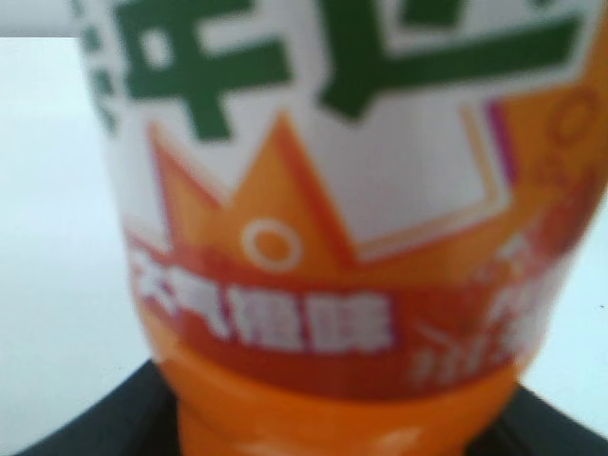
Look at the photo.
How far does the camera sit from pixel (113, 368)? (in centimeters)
16.2 centimeters
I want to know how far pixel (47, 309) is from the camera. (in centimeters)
18.2 centimeters
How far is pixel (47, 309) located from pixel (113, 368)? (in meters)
0.042 meters
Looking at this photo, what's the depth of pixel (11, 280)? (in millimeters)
194 millimeters
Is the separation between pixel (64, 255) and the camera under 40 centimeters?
yes
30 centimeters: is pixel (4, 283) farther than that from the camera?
no
